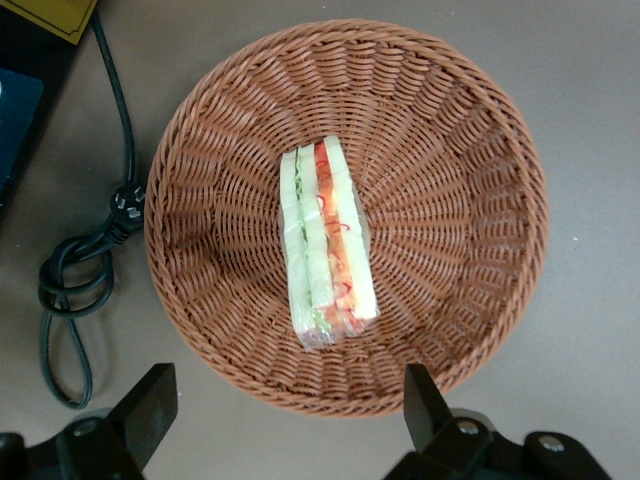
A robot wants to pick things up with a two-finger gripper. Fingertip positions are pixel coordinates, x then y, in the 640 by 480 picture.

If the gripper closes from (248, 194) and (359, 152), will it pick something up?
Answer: No

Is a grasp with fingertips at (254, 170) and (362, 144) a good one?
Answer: No

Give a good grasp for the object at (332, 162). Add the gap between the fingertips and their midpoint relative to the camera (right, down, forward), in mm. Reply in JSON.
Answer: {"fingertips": [[271, 284], [383, 249]], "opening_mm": 74, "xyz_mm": [2, 14, 241]}

